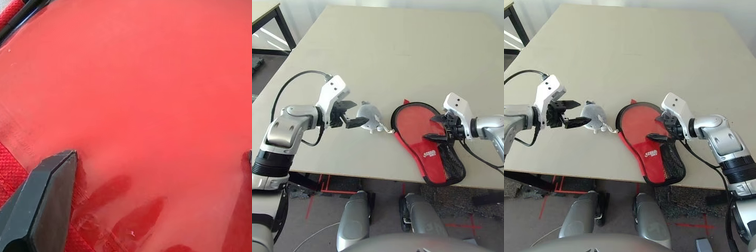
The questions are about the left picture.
### how far away is the ping-pong paddle at <166, 114> from the camera in this shot
Use cm.
12.4

### how far away is the spot at pixel <92, 103> from the camera in this shot
Use cm.
12.8

### how far away is the spot at pixel <65, 5> from the camera in this shot
Use cm.
14.6

### how far away is the spot at pixel <206, 7> from the camera in this shot
Use cm.
13.8

### how far away is the spot at pixel <158, 106> from the camera in this shot
Use cm.
12.5

### how far away is the spot at pixel <68, 110> from the camera in this shot
Use cm.
12.8

### Estimate how far from the lens the spot at pixel <63, 199> is. Use cm.
10.0

